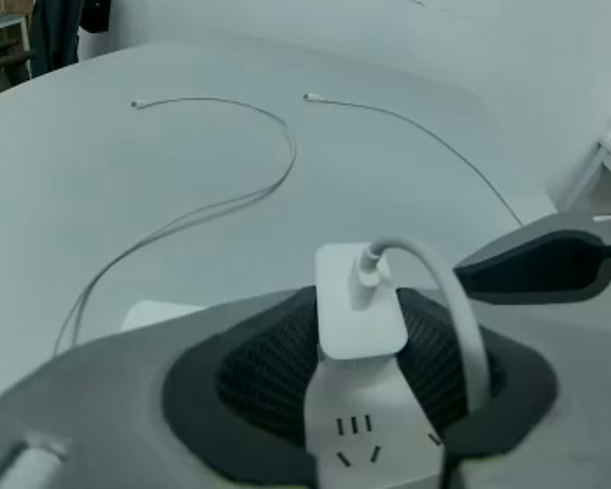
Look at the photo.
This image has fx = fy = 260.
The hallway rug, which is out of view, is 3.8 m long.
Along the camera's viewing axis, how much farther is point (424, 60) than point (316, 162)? Estimated 404 mm.
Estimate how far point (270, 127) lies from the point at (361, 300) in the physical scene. Looks like 310 mm.
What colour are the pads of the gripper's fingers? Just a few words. Black or dark grey
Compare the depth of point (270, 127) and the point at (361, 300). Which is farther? My answer is point (270, 127).
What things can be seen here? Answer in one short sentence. A power strip with a charger and cable plugged in, two loose cables on a pale tabletop, and the dark and grey gripper.
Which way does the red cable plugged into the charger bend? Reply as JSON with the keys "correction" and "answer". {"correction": "The cable plugged into the charger is white, not red.", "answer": "It bends to the right and then down."}
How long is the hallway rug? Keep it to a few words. 3.8 m
